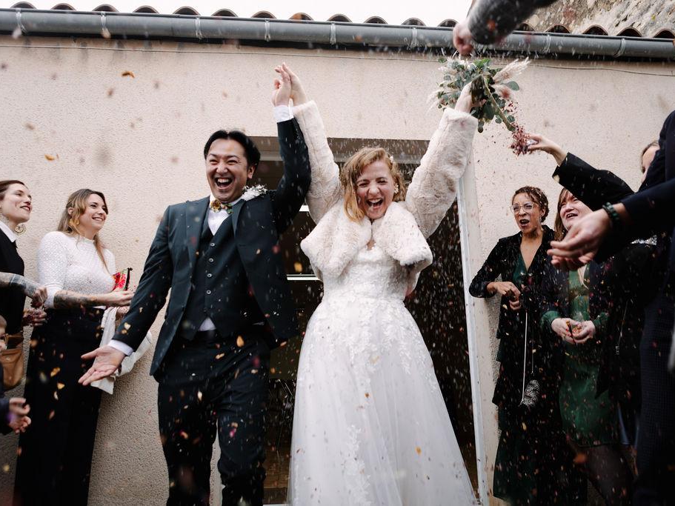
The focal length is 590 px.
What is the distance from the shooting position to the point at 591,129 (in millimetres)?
5264

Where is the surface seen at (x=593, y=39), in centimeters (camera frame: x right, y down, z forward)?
(230, -191, 524)

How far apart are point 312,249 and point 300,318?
23.5ft

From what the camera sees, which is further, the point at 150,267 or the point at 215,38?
the point at 215,38

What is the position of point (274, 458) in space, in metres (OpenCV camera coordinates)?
(-0.75, 2.44, 6.98)

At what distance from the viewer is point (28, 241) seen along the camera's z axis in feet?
15.2

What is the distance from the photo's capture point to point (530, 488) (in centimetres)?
392

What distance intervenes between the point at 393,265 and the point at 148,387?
2.32 m

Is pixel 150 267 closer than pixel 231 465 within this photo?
No

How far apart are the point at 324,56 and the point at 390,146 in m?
0.96

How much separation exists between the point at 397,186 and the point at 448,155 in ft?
1.52

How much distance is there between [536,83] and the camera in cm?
530

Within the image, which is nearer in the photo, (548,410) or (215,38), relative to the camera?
(548,410)

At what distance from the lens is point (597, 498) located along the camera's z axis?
4422 millimetres

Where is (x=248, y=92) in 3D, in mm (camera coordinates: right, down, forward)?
(-755, -1367, 4985)

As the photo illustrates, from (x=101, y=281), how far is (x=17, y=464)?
1336 millimetres

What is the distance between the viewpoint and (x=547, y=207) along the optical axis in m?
4.55

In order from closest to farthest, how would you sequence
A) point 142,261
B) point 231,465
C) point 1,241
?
point 231,465
point 1,241
point 142,261

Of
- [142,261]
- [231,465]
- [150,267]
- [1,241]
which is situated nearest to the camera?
[231,465]

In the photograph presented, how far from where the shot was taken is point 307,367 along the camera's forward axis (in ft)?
9.85

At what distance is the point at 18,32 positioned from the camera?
4.81 metres

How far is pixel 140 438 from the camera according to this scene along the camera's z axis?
4352 millimetres

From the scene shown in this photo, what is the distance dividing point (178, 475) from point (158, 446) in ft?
5.33
